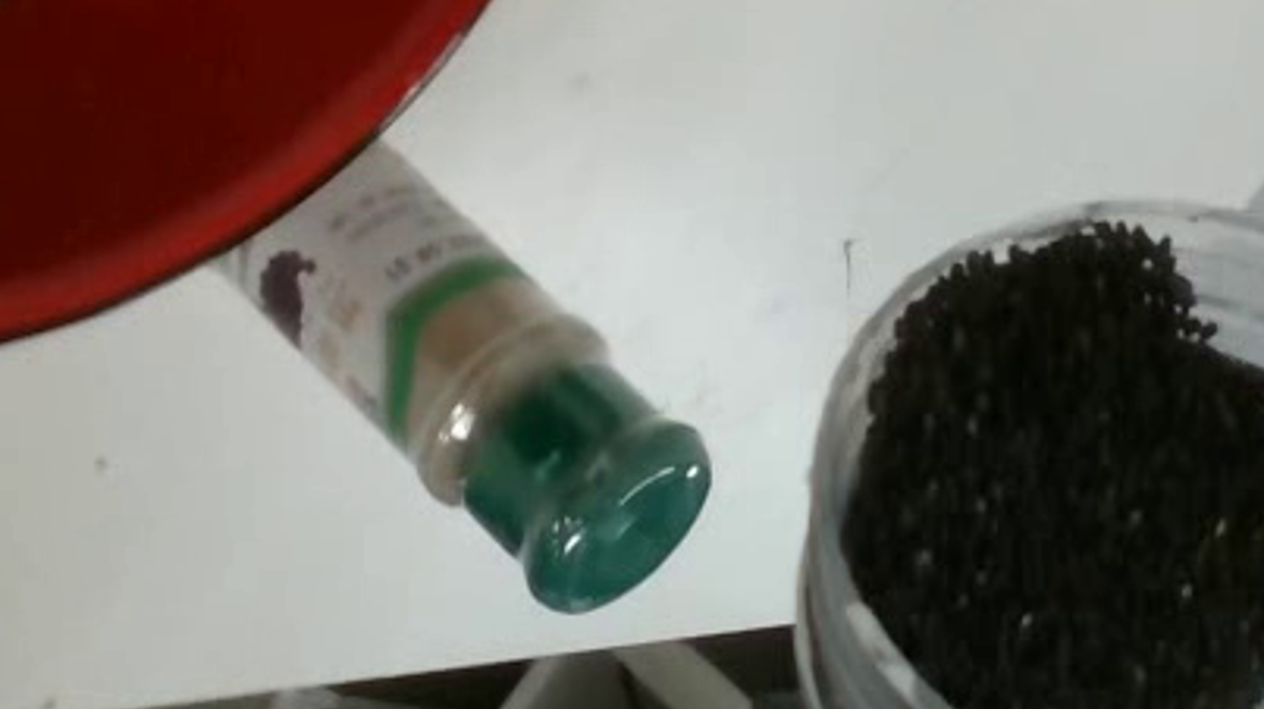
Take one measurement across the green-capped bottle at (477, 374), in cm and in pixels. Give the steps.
True size ≈ 3.4 cm
Opposite edges: (401, 451), (550, 302)
Size in the image = sqrt((550 - 401)^2 + (451 - 302)^2) = 211 px
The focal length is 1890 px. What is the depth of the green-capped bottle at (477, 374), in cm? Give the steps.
Depth = focal length * true size / size in the image = 1890 * 3.4 / 211 = 30.5 cm
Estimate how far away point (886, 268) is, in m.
0.54
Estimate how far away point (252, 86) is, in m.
0.25
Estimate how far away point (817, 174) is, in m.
0.48
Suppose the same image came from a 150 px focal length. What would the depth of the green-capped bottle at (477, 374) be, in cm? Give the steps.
Depth = focal length * true size / size in the image = 150 * 3.4 / 211 = 2.4 cm
